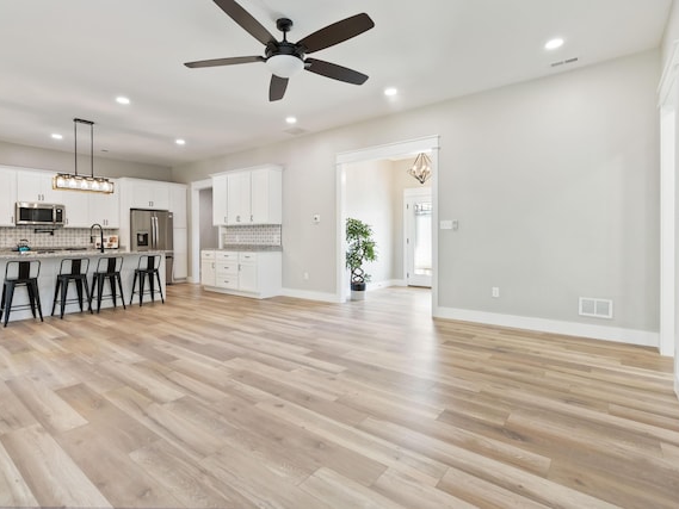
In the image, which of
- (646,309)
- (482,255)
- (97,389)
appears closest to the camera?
(97,389)

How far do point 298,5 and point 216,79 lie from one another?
5.65 ft

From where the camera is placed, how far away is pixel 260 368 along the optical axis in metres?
3.08

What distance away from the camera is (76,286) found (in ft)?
17.8

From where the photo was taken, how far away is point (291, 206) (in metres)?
6.93

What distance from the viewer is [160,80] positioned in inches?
168

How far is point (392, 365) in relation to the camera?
3.19 m

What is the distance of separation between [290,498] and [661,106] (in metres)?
4.47

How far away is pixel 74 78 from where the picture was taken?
4.12 m

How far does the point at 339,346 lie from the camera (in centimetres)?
376

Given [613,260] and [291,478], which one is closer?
[291,478]

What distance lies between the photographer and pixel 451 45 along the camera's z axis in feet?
11.8

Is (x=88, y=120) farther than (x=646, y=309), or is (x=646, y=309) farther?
(x=88, y=120)

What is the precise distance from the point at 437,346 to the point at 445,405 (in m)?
1.37

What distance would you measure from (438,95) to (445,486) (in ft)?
14.9

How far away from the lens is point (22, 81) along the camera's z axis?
4.20 m

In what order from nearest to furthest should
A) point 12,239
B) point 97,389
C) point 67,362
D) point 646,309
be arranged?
point 97,389, point 67,362, point 646,309, point 12,239

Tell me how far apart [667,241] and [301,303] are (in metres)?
4.75

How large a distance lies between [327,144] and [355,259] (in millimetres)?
2121

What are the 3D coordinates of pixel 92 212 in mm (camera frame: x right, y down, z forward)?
(-5296, -894, 7685)

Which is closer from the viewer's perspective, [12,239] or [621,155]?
[621,155]

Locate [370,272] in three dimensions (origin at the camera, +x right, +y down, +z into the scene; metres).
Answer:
(0.65, 0.38, 7.82)

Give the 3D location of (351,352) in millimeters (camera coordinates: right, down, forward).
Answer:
(111, 951, 3561)
